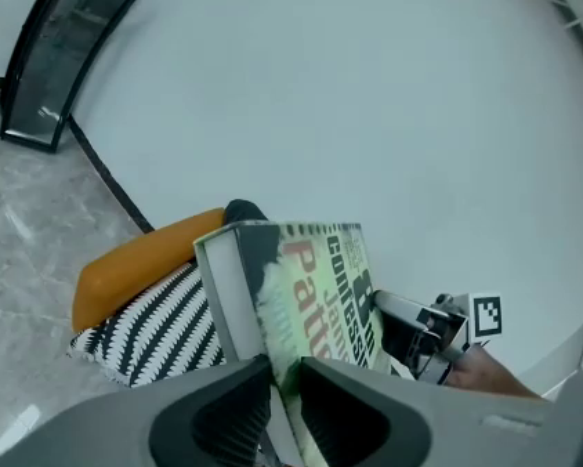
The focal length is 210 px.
Estimate depth: the spot at pixel (212,250). Tell me briefly. It's roughly 0.108 meters from the lens.
Please compute the straight-line distance between the spot at pixel (263,301) and the spot at pixel (271,231). Tell me briefly. About 0.040 meters apart.
Please tell me whether the spot at pixel (263,301) or the spot at pixel (462,214) is farther from the camera. Tell me briefly. The farther one is the spot at pixel (462,214).
Find the distance between the spot at pixel (399,101) and the spot at pixel (212,250). Tell me briefly. 0.826 meters or so.
Please report the distance between the lens and the spot at pixel (271,231). Tell me briefly. Roughly 0.120 meters from the viewpoint.
Which is more close to camera, the spot at pixel (294,359) or the spot at pixel (399,101)? Tell me briefly. Should be the spot at pixel (294,359).
How far is the spot at pixel (462,214) away from the spot at pixel (294,359)? Tell me briefly. They're about 0.917 meters apart.
